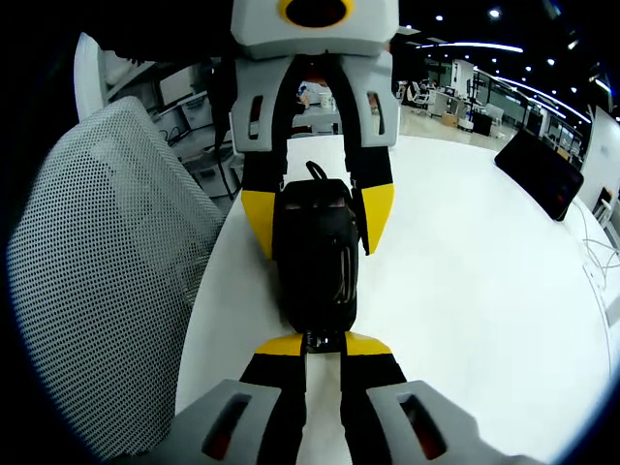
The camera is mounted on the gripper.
Distance of the surface at (x=451, y=192) relative to the surface at (x=209, y=132), in centimeters? Just the number. 120.4
How far apart, point to point, are the surface at (x=333, y=380) and the surface at (x=341, y=183), in centimeters? Just the number. 12.5
Depth comparison between the surface at (x=422, y=212) and the surface at (x=199, y=380): which is farther? surface at (x=422, y=212)
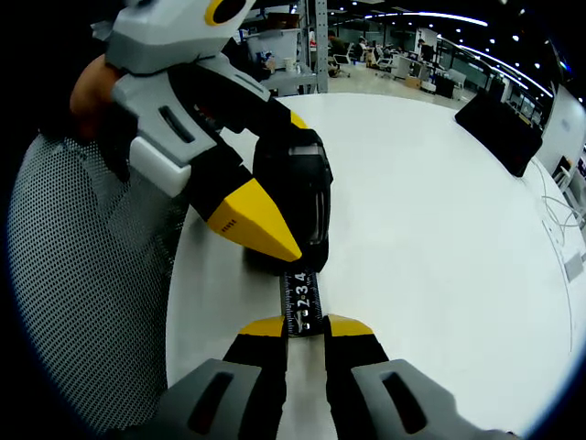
Distance of the surface at (x=234, y=211) relative to the surface at (x=330, y=219), in centimeters? Just the number. 10.8
How far apart, point to point, are the surface at (x=436, y=90) and the surface at (x=423, y=121), in centimeters? Just the number. 464.5
Depth comparison between the surface at (x=326, y=185) and the surface at (x=234, y=211): which is farther? surface at (x=326, y=185)
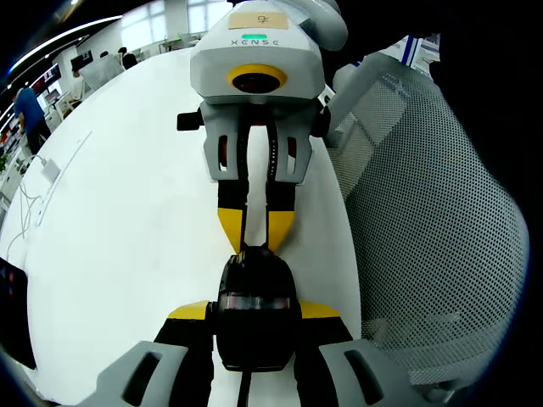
Distance of the surface at (x=259, y=302) relative to the surface at (x=393, y=266), in centimeters? Just the number. 16.4
How far apart, point to point, are the surface at (x=127, y=232) and the surface at (x=329, y=250), in centimeters? Just the number. 23.8
Depth comparison between the surface at (x=329, y=250) and the surface at (x=243, y=168): which is farther? surface at (x=329, y=250)
